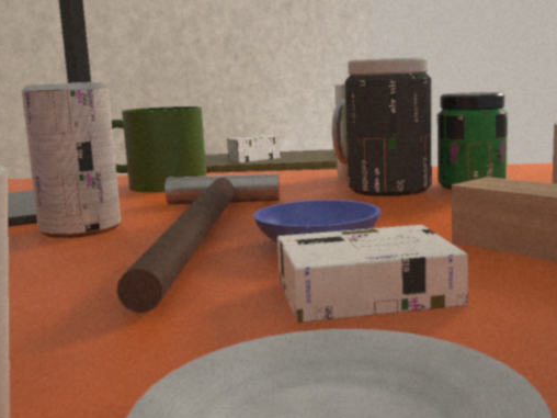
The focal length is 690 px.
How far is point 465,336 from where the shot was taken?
32.3 centimetres

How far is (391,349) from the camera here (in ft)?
0.934

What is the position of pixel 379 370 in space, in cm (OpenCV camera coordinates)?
(4.1, 6.5, 27.6)

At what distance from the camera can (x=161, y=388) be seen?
257 mm

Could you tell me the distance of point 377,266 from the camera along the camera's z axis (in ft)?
1.158

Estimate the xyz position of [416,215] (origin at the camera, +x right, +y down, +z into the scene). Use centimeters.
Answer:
(11.9, 0.6, 59.0)

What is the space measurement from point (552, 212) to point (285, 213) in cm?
20.1

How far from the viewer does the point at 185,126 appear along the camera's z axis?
30.24 inches

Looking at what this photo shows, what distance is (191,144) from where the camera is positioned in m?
0.776

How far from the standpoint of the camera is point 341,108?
0.745 meters

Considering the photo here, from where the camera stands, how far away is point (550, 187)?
46.2 centimetres

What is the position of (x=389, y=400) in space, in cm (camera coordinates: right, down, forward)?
(4.2, 7.2, 25.7)

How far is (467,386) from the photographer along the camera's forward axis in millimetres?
250

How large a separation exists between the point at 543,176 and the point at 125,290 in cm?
54.3
